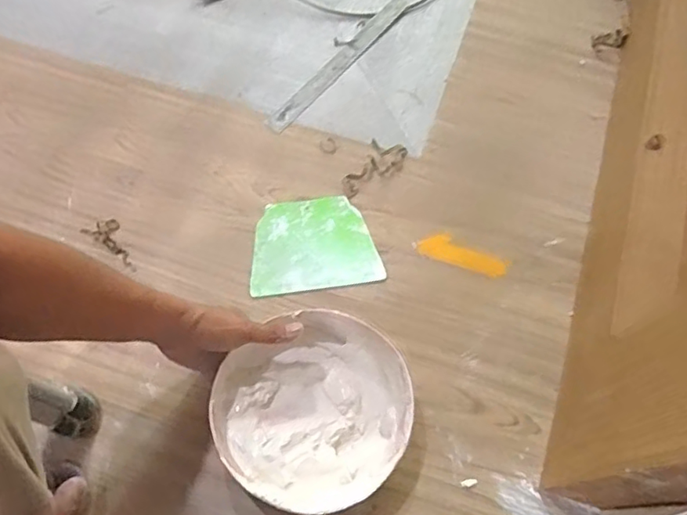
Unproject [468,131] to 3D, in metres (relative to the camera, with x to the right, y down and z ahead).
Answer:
(0.176, -0.178, 0.832)

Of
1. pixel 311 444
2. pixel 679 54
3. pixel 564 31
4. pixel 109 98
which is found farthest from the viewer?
pixel 564 31

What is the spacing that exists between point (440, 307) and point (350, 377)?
14.4 centimetres

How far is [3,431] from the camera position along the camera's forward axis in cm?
31.7

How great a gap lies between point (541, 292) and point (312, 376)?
307mm

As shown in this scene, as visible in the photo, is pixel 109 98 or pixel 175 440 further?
pixel 109 98

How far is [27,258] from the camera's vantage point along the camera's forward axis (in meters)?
0.41

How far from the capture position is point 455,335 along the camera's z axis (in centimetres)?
70.2

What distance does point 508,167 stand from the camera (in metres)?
0.81

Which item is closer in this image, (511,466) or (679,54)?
(511,466)

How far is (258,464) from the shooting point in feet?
1.97

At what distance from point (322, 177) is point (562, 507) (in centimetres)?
48.8

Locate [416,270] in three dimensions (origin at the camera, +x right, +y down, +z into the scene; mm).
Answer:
(92, 17, 740)

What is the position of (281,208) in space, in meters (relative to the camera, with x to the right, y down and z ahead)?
(-0.082, -0.065, 0.768)

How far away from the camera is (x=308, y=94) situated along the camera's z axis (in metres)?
0.85

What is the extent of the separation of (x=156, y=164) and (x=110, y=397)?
1.056ft

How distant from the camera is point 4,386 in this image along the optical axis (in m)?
0.33

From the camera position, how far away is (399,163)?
803 mm

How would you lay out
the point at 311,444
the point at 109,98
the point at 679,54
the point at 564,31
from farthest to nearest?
the point at 564,31 > the point at 109,98 > the point at 679,54 > the point at 311,444

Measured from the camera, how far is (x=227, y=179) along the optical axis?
783 mm

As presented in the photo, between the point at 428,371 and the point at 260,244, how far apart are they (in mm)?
263

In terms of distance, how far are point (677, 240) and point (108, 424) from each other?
632mm

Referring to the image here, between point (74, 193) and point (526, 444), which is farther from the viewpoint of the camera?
point (74, 193)
